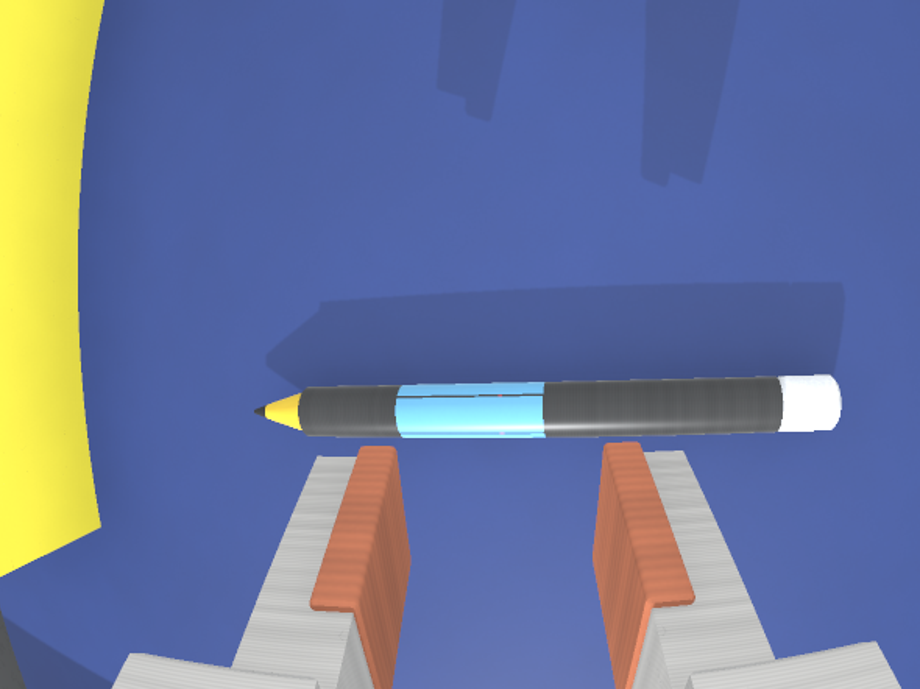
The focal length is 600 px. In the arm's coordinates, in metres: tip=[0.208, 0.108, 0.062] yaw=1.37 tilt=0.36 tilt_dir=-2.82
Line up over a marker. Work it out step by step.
Marker: pixel (565, 409)
Where the gripper would land: (532, 445)
Offset right in the picture ≈ 0.009 m
Offset up in the picture ≈ 0.012 m
Picture right, in the arm's axes = (cos(yaw), sin(yaw)) = (cos(1.37), sin(1.37)) = (0.199, 0.980)
Picture up, in the arm's axes = (-sin(yaw), cos(yaw)) = (-0.980, 0.199)
Move = offset right * picture right + offset up * picture up = 0.009 * (0.199, 0.980) + 0.012 * (-0.980, 0.199) = (-0.010, 0.011) m
Goal = tip + move = (0.208, 0.108) + (-0.010, 0.011) = (0.198, 0.119) m
Length of the move = sqrt((-0.010)^2 + 0.011^2) = 0.015 m
Already lined up (within 0.02 m)? 0.015 < 0.02, so yes
